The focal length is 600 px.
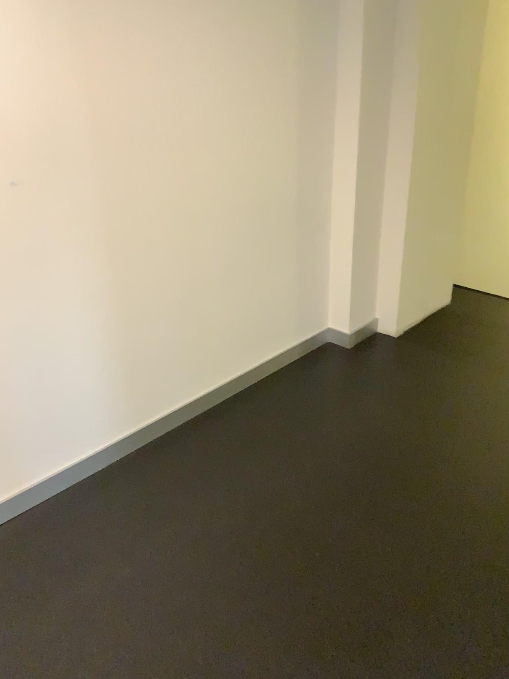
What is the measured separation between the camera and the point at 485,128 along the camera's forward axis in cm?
372

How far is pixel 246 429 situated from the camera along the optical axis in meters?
2.45

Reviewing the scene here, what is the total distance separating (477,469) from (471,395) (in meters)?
0.51

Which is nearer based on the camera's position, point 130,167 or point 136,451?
point 130,167

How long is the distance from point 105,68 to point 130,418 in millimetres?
1220

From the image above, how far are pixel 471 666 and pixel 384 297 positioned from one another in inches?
73.0

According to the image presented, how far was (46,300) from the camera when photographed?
1.90 metres

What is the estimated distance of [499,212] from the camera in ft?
12.8

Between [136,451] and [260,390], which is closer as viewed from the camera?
[136,451]

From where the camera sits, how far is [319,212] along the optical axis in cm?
273

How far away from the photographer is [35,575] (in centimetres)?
181

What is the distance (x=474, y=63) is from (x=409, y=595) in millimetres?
2416

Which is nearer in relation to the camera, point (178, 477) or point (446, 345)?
point (178, 477)

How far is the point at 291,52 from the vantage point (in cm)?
234

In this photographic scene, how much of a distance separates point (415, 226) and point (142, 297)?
1500 mm

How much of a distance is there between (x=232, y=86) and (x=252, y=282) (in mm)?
793

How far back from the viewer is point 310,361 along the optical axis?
2947 mm

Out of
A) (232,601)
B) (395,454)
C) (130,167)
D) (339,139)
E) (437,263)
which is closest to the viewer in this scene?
(232,601)

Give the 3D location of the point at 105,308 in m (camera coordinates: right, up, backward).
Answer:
(-0.51, 0.11, -2.07)

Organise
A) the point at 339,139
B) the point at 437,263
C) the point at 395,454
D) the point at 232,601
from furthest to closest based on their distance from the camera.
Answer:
the point at 437,263, the point at 339,139, the point at 395,454, the point at 232,601

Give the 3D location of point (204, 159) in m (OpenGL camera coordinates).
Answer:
(-0.18, 0.66, -2.19)

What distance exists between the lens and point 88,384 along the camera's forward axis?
2.11m

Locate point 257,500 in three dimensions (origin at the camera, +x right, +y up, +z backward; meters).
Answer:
(0.01, -0.56, -2.08)
